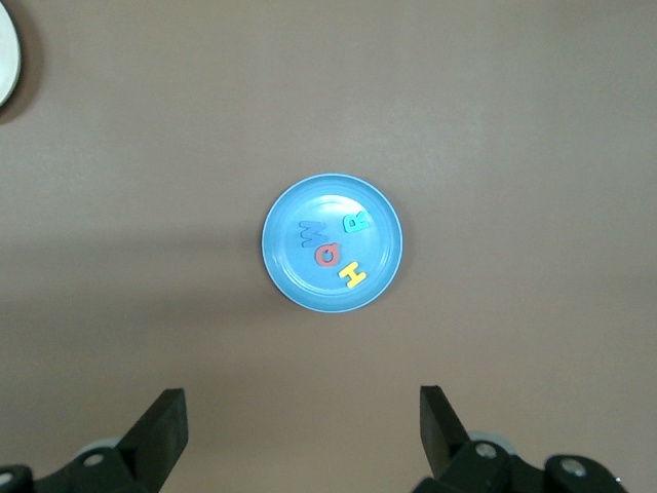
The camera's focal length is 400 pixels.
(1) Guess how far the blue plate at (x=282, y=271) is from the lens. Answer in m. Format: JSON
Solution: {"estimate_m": 0.572}
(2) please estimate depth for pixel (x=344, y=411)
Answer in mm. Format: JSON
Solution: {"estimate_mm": 621}
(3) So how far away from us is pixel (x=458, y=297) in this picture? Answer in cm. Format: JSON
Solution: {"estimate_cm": 59.5}
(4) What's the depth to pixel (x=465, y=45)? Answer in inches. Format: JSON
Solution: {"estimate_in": 21.4}
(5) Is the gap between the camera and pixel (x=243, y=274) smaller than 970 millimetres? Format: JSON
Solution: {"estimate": true}
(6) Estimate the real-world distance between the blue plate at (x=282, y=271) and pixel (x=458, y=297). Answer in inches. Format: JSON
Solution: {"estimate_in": 10.4}
